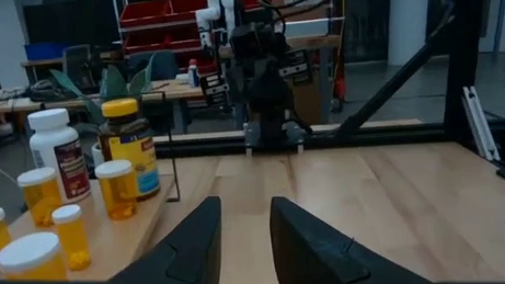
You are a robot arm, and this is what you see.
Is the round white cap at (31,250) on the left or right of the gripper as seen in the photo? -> left
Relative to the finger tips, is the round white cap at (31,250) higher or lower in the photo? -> lower
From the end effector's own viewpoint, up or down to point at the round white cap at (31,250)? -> down
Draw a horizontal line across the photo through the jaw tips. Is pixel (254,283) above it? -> no
